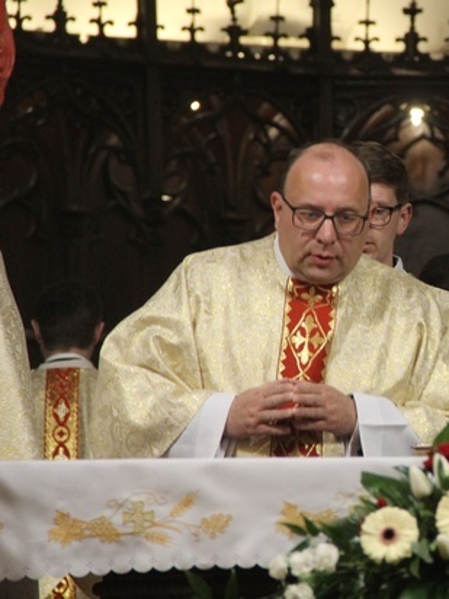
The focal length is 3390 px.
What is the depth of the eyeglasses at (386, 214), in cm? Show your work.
Edges: (371, 208), (401, 208)
Real size ≈ 9.4 cm
Apparent size = 401 − 371 = 30 px
Depth = focal length × real size / apparent size = 3390 × 9.4 / 30 = 1062.2 cm
